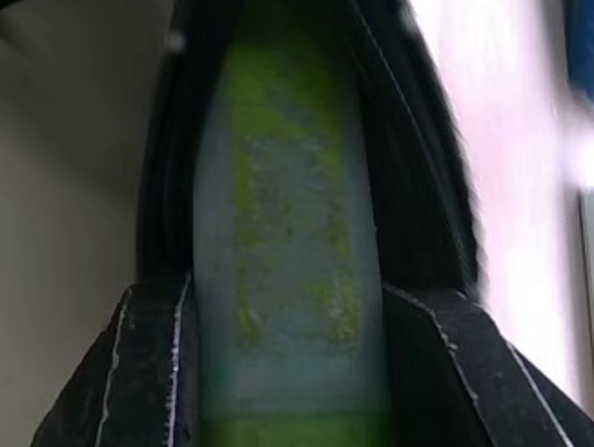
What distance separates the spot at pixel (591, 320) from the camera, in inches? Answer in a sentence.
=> The camera is 17.7in from the spot at pixel (591, 320).
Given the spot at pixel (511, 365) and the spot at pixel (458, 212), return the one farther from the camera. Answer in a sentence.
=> The spot at pixel (458, 212) is deeper.
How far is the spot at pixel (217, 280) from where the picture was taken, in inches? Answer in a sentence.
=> It's about 3.5in away.
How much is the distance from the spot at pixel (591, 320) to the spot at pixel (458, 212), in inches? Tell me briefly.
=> Approximately 15.2in.
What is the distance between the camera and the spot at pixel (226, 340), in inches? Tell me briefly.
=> Approximately 3.4in.
